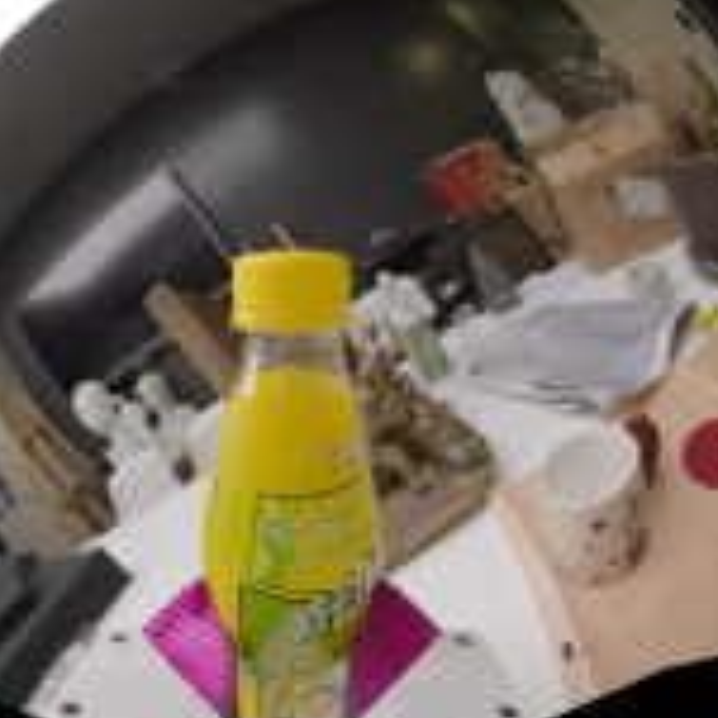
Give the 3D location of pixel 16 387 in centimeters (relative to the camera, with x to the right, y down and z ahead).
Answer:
(-242.4, 12.2, 223.0)

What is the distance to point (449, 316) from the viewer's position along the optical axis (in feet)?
5.940

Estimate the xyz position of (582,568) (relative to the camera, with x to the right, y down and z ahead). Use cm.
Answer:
(17.4, 14.5, 24.7)

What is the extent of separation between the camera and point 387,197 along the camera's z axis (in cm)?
233.5

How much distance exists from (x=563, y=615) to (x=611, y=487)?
11.2cm

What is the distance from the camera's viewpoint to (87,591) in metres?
0.594

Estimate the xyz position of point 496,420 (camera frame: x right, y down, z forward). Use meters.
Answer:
(0.196, 0.081, 0.559)

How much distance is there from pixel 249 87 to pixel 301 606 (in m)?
2.766

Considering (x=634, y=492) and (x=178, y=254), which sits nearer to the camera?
(x=634, y=492)

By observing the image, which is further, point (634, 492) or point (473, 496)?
point (473, 496)

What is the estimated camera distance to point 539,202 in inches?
71.28

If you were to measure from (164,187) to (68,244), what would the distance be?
777 mm

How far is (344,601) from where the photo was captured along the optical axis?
9.9 centimetres

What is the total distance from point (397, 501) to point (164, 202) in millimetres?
2330

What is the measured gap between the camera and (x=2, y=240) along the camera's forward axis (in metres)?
2.063

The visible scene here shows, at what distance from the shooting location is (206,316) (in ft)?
1.820

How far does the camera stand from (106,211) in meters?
2.103

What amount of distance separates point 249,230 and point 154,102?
3.786 ft

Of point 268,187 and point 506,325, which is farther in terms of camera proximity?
point 268,187

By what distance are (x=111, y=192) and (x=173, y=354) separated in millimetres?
1155

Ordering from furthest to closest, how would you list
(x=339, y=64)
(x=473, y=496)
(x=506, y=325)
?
(x=339, y=64) > (x=506, y=325) > (x=473, y=496)

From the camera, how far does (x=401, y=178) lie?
7.620 feet

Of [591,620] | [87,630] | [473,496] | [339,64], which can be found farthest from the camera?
[339,64]
